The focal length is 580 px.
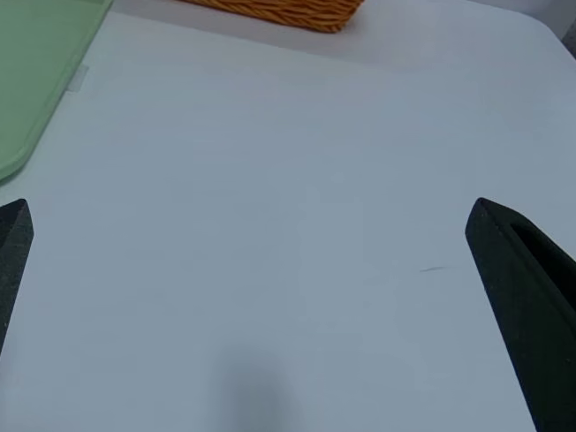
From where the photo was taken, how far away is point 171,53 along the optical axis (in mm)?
382

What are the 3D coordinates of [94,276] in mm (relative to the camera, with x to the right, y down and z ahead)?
(-79, 25, 225)

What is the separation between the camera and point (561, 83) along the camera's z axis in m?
0.522

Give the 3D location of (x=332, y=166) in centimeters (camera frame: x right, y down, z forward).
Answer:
(2.3, -2.8, 33.3)

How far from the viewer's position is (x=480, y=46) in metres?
0.540

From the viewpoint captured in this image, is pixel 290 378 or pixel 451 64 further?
pixel 451 64

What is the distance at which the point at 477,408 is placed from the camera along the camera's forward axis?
0.772ft

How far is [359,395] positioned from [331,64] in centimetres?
27.8

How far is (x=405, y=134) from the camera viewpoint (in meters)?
0.384

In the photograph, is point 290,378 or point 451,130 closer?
point 290,378

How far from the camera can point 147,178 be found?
0.281 meters

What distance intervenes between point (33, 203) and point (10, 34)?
15.6 cm

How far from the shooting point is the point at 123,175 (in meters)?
0.276

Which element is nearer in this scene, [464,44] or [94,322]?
[94,322]

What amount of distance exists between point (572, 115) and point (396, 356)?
319 millimetres

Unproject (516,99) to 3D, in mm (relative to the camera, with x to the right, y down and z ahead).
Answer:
(171, -88, 474)

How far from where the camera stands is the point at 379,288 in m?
0.270

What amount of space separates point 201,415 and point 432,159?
9.24 inches

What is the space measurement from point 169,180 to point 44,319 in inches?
4.05

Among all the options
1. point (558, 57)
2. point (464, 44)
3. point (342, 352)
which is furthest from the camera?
point (558, 57)

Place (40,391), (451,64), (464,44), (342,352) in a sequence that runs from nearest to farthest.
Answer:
(40,391), (342,352), (451,64), (464,44)

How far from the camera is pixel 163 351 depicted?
209 millimetres

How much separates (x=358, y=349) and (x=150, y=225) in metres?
0.105
